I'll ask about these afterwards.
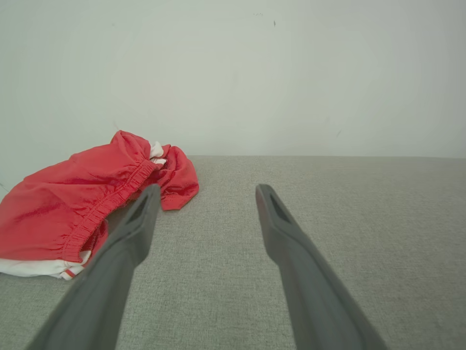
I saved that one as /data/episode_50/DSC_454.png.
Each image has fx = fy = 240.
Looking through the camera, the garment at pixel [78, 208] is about 220 millimetres away.
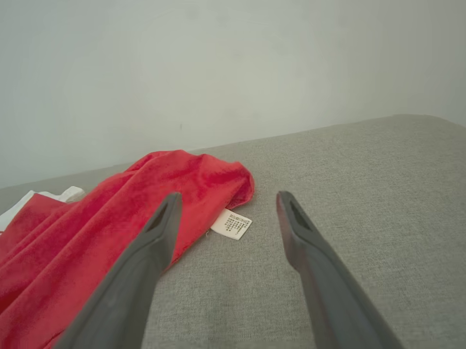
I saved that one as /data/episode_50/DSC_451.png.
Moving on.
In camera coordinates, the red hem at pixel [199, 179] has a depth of 256 millimetres.
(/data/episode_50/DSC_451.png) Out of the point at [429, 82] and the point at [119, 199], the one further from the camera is the point at [429, 82].
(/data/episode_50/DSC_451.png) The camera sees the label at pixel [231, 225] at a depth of 218 millimetres.
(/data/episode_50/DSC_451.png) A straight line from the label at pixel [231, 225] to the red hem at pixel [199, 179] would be 66 millimetres long.
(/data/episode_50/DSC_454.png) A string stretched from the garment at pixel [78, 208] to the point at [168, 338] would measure 153 millimetres.
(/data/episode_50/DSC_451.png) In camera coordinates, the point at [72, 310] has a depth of 157 millimetres.
